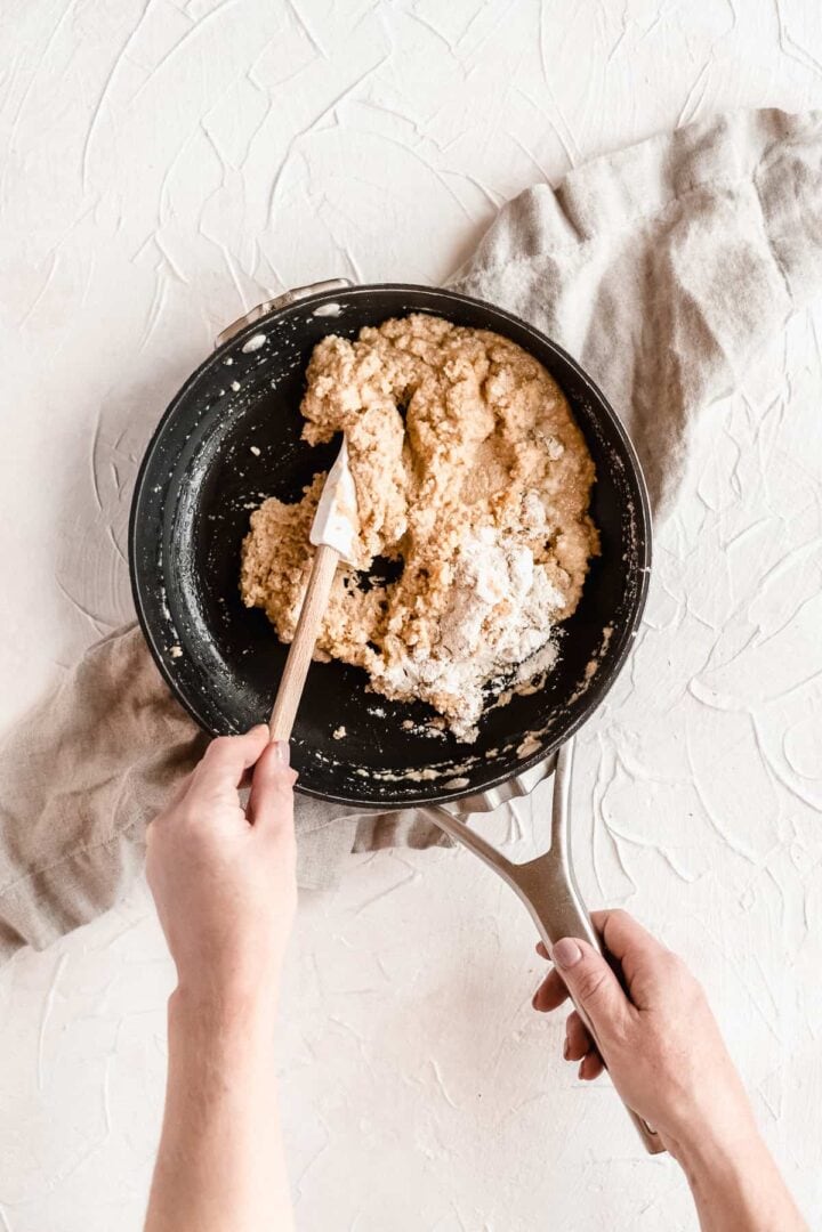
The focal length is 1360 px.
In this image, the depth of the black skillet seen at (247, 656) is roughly 72.0 cm.
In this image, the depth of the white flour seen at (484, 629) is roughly 68.4 cm.
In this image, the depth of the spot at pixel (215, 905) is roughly 57.0 cm.
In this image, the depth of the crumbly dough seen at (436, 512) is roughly 68.2 cm.
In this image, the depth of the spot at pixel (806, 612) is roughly 74.4 cm.
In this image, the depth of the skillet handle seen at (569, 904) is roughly 67.8 cm.
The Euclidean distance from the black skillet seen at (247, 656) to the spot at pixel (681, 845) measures 26.2 cm.
